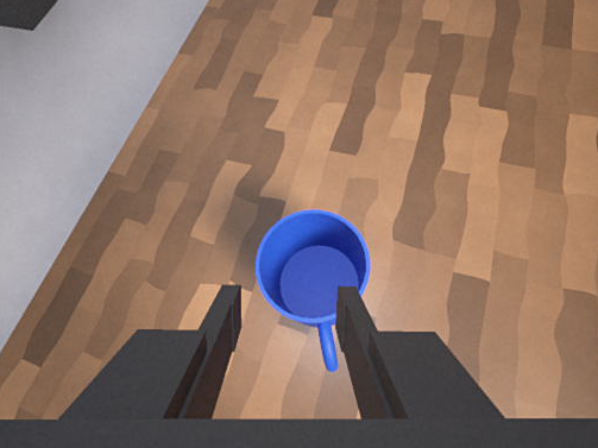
The mug at (312, 270) vs pixel (255, 120): is the first one nearer the camera? Answer yes or no.
yes

Pixel (436, 56) vs pixel (79, 390): is the first one nearer the camera? Answer yes or no.
no

Pixel (364, 69) vs pixel (583, 200): is the first one nearer the camera? Answer yes or no.
no

How far from pixel (255, 120) is the mug at (312, 270)? A rough figure will do.
0.22 meters

What is the depth value of pixel (176, 258)? A rough figure will do.
0.35 meters

does the camera sit more than 0.16 meters from pixel (597, 338)
Answer yes or no.
yes

